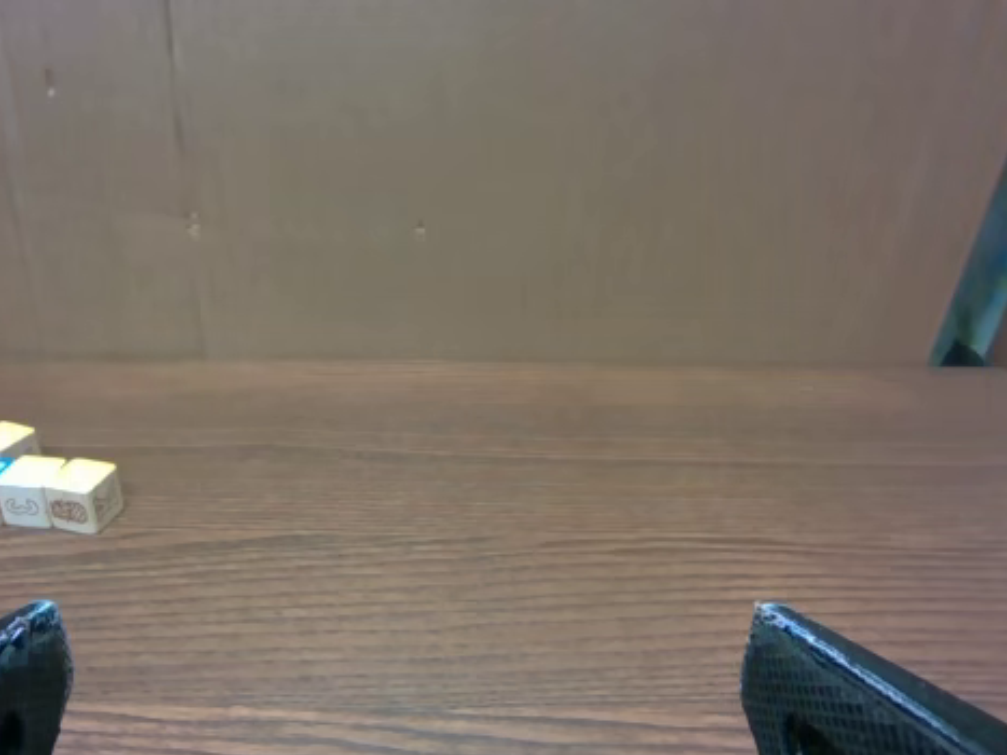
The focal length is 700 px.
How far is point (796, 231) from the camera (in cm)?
59.8
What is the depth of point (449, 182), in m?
0.575
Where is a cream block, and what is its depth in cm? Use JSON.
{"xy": [85, 486], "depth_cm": 39.7}
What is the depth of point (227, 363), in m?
0.628
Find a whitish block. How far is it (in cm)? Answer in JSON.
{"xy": [22, 497], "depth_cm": 40.1}
